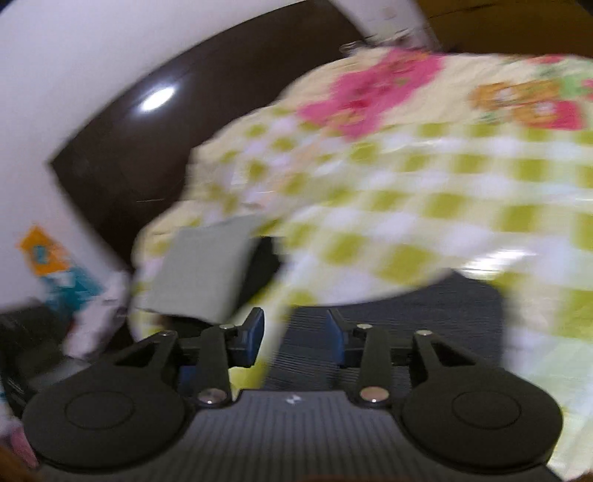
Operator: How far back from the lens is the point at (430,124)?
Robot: Approx. 19.1in
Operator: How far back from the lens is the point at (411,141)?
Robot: Approx. 19.0in
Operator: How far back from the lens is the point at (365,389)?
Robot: Approx. 2.3in
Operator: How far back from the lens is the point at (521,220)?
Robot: Approx. 9.4in
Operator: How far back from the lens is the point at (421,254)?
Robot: Approx. 11.8in
